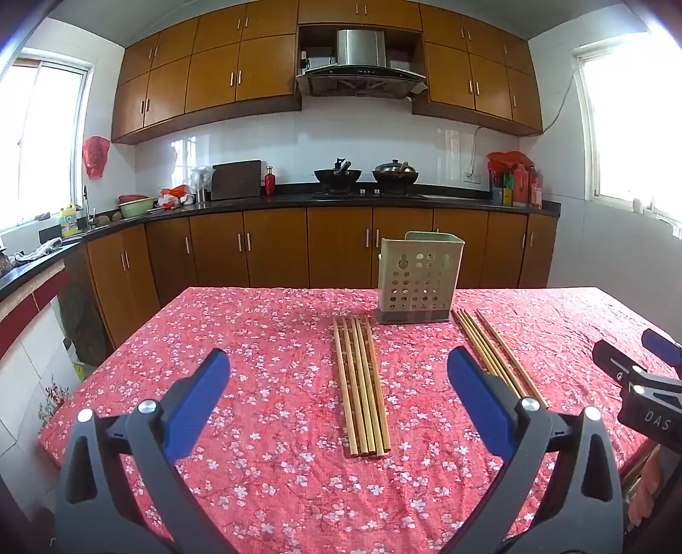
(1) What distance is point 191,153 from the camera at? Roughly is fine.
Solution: 1.8m, roughly.
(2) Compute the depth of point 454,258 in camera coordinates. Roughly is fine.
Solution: That's 0.4m.
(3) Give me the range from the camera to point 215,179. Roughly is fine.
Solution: Estimated at 1.8m.
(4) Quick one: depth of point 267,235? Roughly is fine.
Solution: About 1.5m.
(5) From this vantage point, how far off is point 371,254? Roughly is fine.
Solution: 1.6m, roughly.
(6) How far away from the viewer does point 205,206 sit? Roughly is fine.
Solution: About 1.5m.
